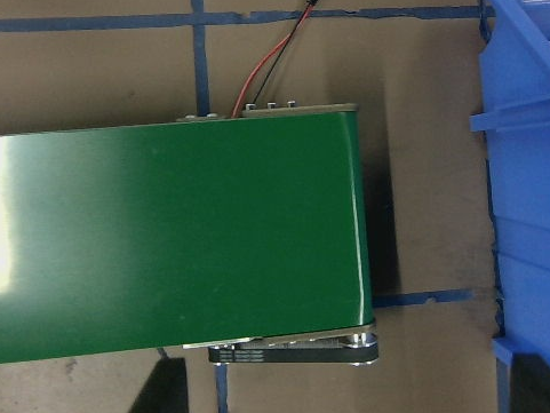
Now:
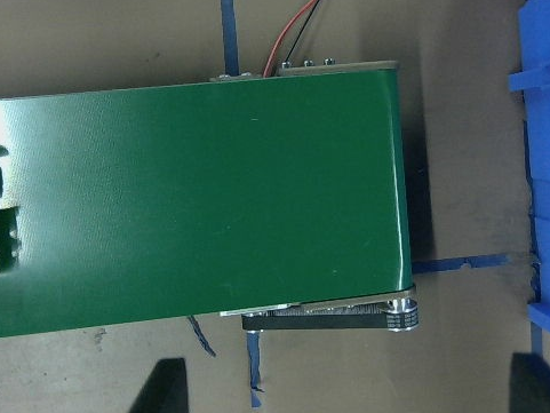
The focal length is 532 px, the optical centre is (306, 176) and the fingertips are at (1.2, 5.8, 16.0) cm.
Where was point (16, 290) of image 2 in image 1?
out of view
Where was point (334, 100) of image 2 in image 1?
[295, 141]
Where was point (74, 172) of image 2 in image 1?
[49, 208]
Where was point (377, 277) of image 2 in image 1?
[338, 312]
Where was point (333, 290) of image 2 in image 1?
[295, 323]
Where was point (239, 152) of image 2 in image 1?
[206, 190]
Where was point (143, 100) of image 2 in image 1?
[116, 138]
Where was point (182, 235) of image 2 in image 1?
[152, 269]
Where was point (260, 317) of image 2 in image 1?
[225, 350]
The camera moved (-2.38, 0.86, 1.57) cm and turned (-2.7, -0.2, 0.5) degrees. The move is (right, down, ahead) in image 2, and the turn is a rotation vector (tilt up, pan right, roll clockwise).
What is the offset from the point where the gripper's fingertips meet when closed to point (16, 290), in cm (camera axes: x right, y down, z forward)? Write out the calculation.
Same point in image 1: out of view, so can't triangulate
Depth by eye ≈ 33.8 cm
Right of the camera = (x − centre x) × depth ÷ focal length = (16 − 306) × 33.8 ÷ 532 = -18.4 cm
Down from the camera = (y − centre y) × depth ÷ focal length = (290 − 176) × 33.8 ÷ 532 = 7.2 cm
Offset = (right, down, depth) − fingertips = (-18.4, 7.2, 33.8) − (1.2, 5.8, 16.0) = (-19.6, 1.4, 17.8) cm
Between the fingers? no
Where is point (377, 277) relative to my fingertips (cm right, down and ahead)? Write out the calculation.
Same point in image 1: (338, 312)
Lens distortion: small
Corrected for the turn = (338, 312) rotated by (2.7, 0.2, -0.5) degrees = (341, 285)
Disparity in x = 341 − 377 = -36 px
Pixels from centre = 341 − 306 = 35 px
Depth = (focal length × move right − pixels from centre × move ahead) ÷ disparity = (532 × (-2.38) − 35 × 1.57) ÷ (-36) = (-1266.16 − 54.95) ÷ (-36) = -1321.11 ÷ (-36) = 36.7 cm
Right of the camera = (x − centre x) × depth ÷ focal length = (377 − 306) × 36.7 ÷ 532 = 4.9 cm
Down from the camera = (y − centre y) × depth ÷ focal length = (277 − 176) × 36.7 ÷ 532 = 7.0 cm
Offset = (right, down, depth) − fingertips = (4.9, 7.0, 36.7) − (1.2, 5.8, 16.0) = (3.7, 1.2, 20.7) cm
Between the fingers? no
